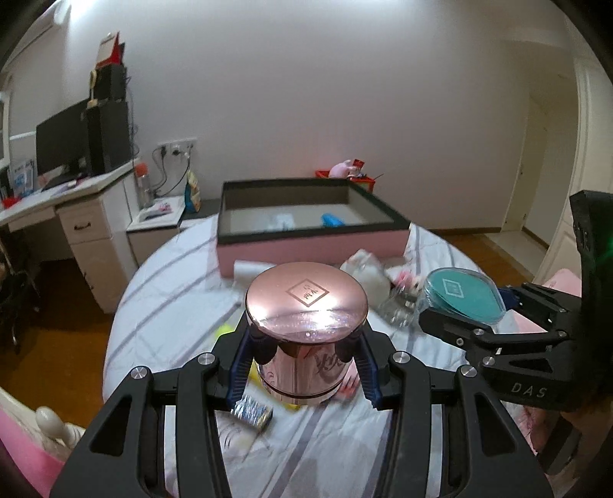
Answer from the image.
**Question:** How far does the camera sit from the spot at pixel (359, 299)?
**Answer:** 83 mm.

**Question:** Next, the distance between the foil packet at (251, 412) and the shiny rose-gold round jar at (306, 326).
**Answer:** 123 mm.

**Question:** Tell me how far into the scene the foil packet at (251, 412) sits, measured from the camera.
**Answer:** 142 mm.

**Question:** Of the shiny rose-gold round jar at (306, 326) and the spot at pixel (210, 297), which one is farther from the camera?
**Answer:** The spot at pixel (210, 297).

